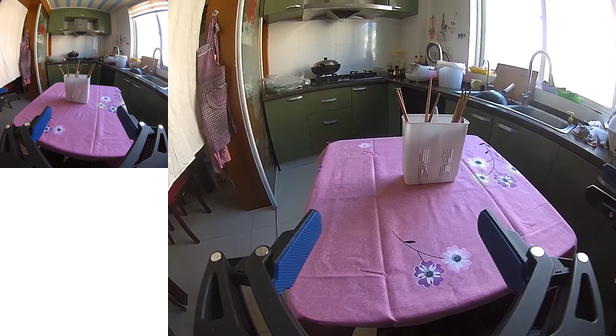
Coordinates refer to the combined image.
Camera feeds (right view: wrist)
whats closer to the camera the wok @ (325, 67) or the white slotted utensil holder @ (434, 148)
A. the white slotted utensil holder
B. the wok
A
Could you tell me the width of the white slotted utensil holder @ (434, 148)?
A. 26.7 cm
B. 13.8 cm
B
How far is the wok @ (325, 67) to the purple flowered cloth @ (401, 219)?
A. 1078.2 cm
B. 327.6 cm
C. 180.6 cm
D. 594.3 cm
C
